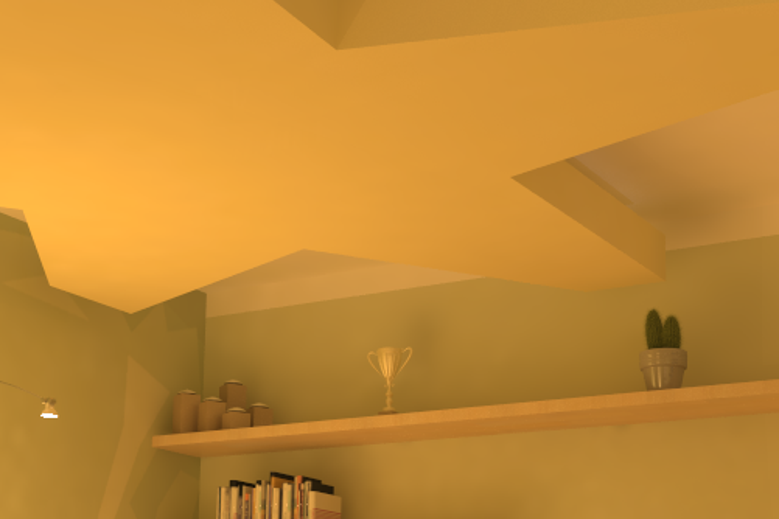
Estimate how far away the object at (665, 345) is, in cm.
426.7
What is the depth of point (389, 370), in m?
4.781
